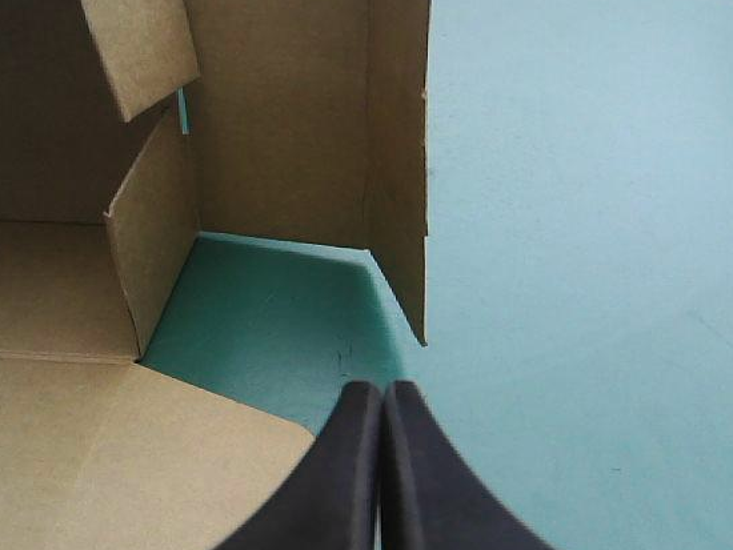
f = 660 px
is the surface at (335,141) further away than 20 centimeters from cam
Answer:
Yes.
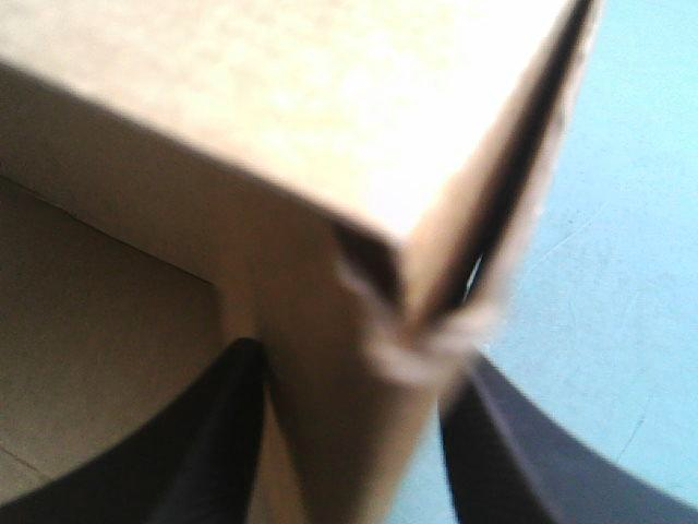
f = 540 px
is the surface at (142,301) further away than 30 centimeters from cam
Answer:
No.
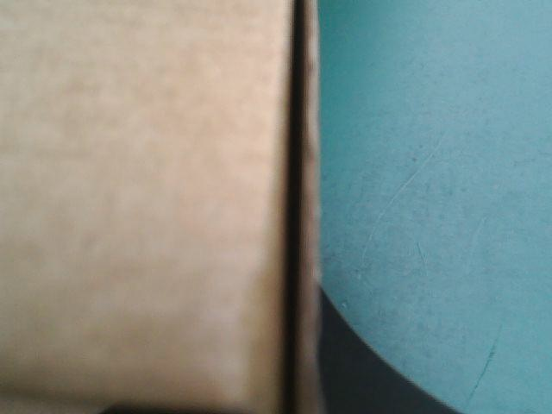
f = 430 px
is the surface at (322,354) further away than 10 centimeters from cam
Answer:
No.
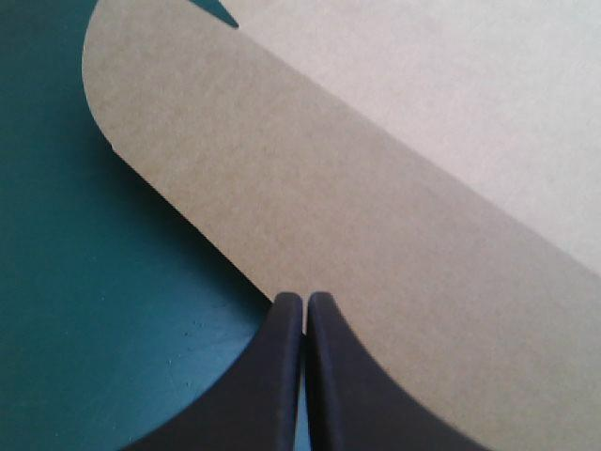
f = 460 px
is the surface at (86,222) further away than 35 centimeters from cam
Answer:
No.
